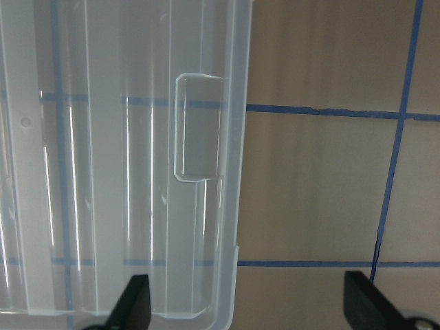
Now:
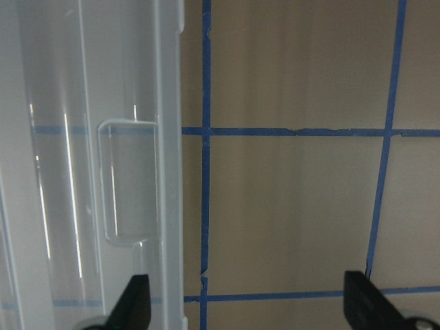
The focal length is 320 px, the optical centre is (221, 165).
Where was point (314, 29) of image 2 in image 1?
[340, 18]
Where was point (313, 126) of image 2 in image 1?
[335, 106]
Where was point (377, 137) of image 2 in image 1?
[392, 120]
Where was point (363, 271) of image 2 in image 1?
[373, 245]
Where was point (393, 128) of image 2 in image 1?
[407, 112]
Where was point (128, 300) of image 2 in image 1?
on the gripper
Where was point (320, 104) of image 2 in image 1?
[342, 87]
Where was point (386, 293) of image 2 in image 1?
[393, 267]
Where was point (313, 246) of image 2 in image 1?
[329, 218]
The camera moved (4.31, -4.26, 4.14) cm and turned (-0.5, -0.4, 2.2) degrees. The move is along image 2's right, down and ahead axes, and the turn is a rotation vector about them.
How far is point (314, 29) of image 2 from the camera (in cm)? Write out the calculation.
In image 1: (340, 18)
Lens distortion: small
Corrected for the turn = (340, 18) rotated by (0.5, 0.4, -2.2) degrees = (337, 10)
Parallax in x = 337 - 314 = 23 px
Pixels from centre = 337 - 221 = 116 px
Depth = (focal length * move right - pixels from centre * move ahead) / parallax = (320 * 4.31 - 116 * 4.14) / 23 = (1379.2 - 480.24) / 23 = 898.96 / 23 = 39.1 cm
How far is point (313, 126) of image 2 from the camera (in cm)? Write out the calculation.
In image 1: (335, 106)
Lens distortion: small
Corrected for the turn = (335, 106) rotated by (0.5, 0.4, -2.2) degrees = (335, 99)
Parallax in y = 99 - 126 = -27 px
Pixels from centre = 99 - 165 = -66 px
Depth = (focal length * move down - pixels from centre * move ahead) / parallax = (320 * (-4.26) - (-66) * 4.14) / (-27) = (-1363.2 - (-273.24)) / (-27) = -1089.96 / (-27) = 40.4 cm
